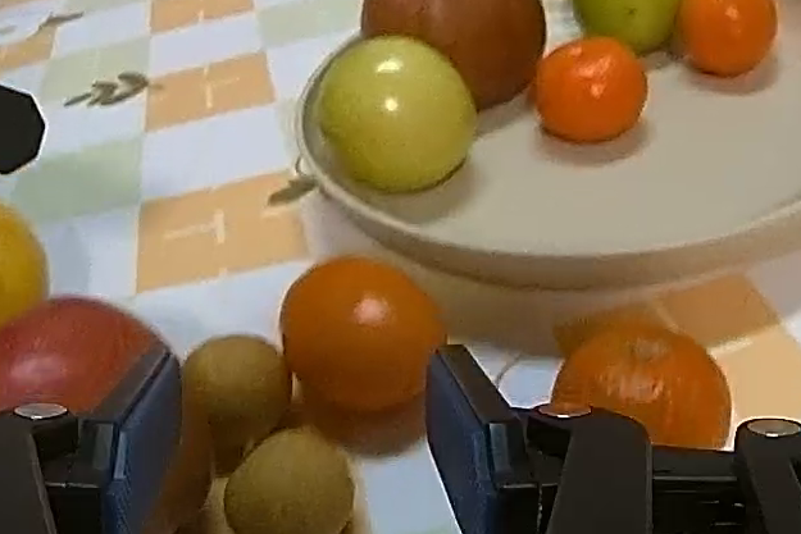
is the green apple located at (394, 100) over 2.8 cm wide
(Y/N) Y.
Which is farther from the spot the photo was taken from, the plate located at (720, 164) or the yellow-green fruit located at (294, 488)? The plate.
